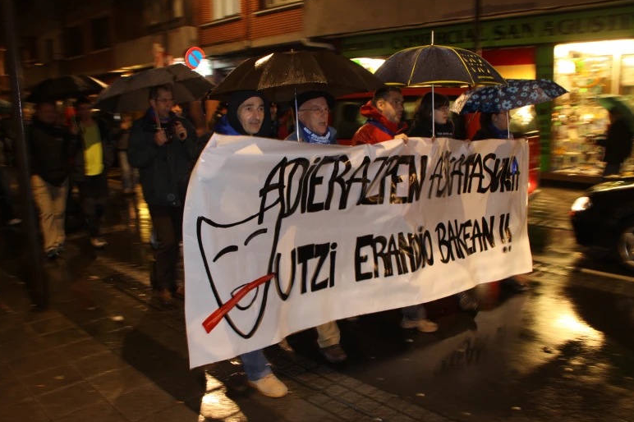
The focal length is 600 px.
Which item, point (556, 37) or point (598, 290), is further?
point (556, 37)

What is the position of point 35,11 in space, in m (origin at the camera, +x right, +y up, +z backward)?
(-16.49, 11.67, -35.07)

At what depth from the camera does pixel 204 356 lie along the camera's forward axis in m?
3.58

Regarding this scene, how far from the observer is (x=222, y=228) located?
11.8ft

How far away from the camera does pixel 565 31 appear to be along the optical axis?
13303mm

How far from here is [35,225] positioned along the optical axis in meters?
5.39

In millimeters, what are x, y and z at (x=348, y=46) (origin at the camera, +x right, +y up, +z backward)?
(966, 5033, -18291)

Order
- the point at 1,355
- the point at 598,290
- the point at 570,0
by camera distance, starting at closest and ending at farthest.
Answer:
the point at 1,355
the point at 598,290
the point at 570,0

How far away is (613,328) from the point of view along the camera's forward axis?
498 cm

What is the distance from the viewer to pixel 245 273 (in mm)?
3727

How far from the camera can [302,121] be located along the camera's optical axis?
4448 mm

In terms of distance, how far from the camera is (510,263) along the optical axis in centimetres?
561

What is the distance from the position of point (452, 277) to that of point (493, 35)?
1128 centimetres

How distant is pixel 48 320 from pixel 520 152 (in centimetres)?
464

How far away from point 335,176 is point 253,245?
82 centimetres

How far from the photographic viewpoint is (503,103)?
5805 mm

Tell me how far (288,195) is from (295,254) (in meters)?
0.40

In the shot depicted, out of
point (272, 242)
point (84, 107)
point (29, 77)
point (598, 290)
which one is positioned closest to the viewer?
point (272, 242)

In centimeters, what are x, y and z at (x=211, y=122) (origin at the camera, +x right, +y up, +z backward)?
(-196, 164, -1111)

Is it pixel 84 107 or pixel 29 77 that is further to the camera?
pixel 29 77

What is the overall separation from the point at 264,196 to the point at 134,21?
2566 centimetres

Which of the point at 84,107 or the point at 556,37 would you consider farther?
the point at 556,37

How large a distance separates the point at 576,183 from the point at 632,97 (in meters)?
2.13
